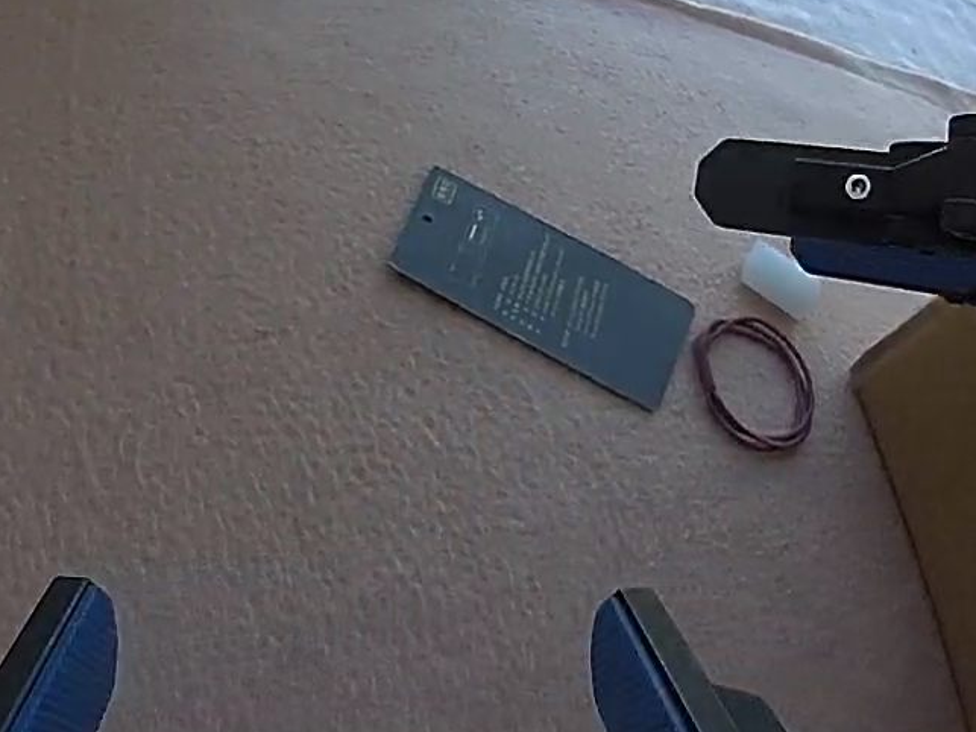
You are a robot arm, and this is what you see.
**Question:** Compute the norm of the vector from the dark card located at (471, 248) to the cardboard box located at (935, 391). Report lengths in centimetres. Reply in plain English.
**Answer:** The cardboard box located at (935, 391) lies at a distance from the dark card located at (471, 248) of about 16.6 cm.

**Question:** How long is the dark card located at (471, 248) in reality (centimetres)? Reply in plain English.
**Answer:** The actual length of the dark card located at (471, 248) is close to 9.5 cm.

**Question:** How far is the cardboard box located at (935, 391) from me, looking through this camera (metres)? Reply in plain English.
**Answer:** The camera sees the cardboard box located at (935, 391) at a depth of 0.270 m.

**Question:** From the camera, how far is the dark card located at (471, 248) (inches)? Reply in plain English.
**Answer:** In this image, the depth of the dark card located at (471, 248) is roughly 10.9 in.

